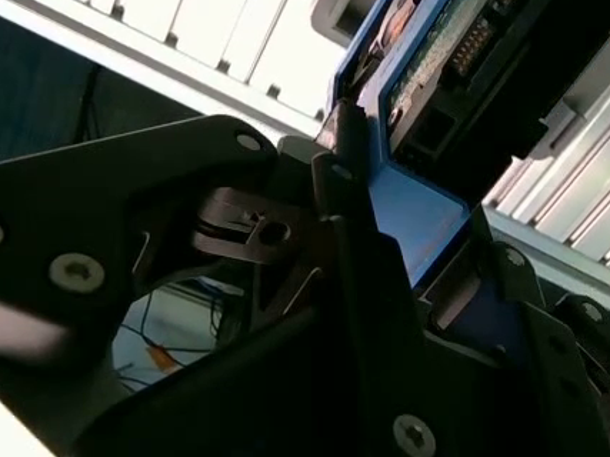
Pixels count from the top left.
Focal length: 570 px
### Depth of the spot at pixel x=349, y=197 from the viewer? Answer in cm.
The depth is 11.3 centimeters.

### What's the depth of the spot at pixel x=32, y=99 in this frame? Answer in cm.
It's about 133.9 centimeters away.

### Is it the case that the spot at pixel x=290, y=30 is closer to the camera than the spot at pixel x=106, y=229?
No.

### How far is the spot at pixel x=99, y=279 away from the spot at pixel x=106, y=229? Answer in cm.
Close to 1.0 centimeters.

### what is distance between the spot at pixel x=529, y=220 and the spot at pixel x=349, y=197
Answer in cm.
Roughly 38.9 centimeters in a straight line.

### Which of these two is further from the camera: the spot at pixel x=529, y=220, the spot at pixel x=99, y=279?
That's the spot at pixel x=529, y=220.

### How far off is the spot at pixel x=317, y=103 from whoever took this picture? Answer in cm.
Maybe 41.9 centimeters.

